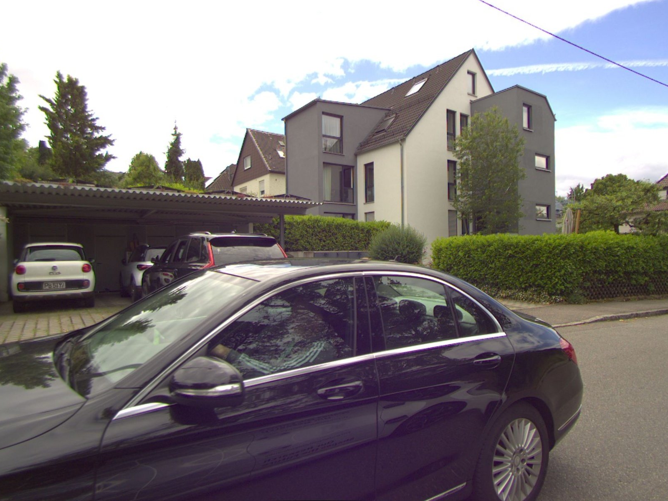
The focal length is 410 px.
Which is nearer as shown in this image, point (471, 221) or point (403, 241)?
point (403, 241)

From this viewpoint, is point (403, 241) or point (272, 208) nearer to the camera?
point (272, 208)

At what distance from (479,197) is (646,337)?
14.8m

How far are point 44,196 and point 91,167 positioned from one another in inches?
759

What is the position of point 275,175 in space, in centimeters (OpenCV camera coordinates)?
(-533, -649, 3714)

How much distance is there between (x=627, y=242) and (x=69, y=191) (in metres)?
16.8

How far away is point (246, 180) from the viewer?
4021 cm

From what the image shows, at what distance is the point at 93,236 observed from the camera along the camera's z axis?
48.7 feet

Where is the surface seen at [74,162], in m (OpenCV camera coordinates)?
(-17.64, -5.74, 27.36)

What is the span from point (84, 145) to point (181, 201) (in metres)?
20.2

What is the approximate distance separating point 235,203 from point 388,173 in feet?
39.2

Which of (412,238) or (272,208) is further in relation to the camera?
(412,238)

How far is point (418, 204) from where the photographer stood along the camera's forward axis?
23278 mm

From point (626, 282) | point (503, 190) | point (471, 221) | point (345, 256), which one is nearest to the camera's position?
point (626, 282)

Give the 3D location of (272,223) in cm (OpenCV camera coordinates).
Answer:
(-318, -131, 2093)

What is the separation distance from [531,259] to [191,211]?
11951 millimetres

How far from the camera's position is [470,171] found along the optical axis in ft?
70.1

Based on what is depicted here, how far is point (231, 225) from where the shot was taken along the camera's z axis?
18.1 meters

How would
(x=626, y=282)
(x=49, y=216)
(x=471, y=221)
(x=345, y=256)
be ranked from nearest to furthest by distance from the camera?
(x=626, y=282) < (x=49, y=216) < (x=345, y=256) < (x=471, y=221)

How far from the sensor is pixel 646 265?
14218mm

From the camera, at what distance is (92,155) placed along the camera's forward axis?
2944 cm

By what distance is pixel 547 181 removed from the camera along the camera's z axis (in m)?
25.7

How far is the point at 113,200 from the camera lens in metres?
11.7
